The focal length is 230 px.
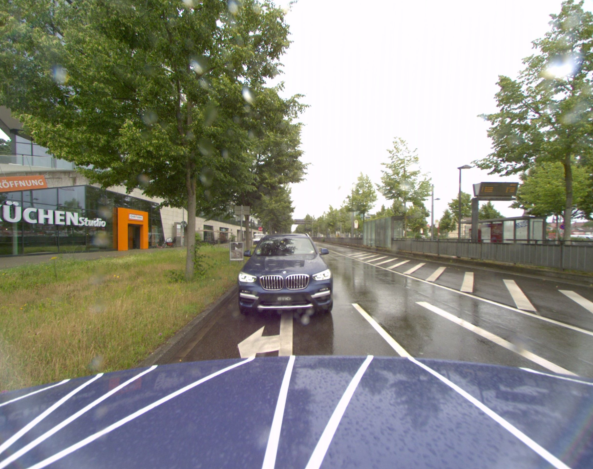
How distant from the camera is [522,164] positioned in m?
8.37

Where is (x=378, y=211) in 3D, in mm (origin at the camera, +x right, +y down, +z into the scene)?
(26982, -7616, 76841)

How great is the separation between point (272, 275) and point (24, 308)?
5.17 m

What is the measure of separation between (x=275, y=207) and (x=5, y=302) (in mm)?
29781

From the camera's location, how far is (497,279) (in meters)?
8.24

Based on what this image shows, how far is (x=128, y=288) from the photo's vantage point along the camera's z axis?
650 centimetres

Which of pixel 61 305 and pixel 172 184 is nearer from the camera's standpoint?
pixel 61 305

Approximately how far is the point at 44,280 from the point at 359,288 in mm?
9820

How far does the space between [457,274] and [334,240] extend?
33.6 metres

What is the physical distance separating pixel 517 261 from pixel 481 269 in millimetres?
1431

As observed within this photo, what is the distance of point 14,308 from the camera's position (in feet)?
14.8

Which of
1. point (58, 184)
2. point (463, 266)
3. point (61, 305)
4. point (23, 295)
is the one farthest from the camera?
point (58, 184)

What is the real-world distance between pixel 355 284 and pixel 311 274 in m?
4.59

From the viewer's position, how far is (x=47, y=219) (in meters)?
15.1

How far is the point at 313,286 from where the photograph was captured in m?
4.07

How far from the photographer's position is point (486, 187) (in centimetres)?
1022

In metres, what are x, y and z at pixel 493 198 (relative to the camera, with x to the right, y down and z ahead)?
(8.70, -1.58, 10.37)

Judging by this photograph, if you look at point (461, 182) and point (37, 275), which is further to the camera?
point (461, 182)

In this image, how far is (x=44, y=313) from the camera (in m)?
4.26

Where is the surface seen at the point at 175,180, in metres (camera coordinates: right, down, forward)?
(-3.43, -1.52, 6.52)

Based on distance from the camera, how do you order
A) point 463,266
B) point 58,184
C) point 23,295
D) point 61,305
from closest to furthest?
point 61,305
point 23,295
point 463,266
point 58,184

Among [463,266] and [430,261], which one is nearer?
[463,266]

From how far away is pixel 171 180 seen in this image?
677cm
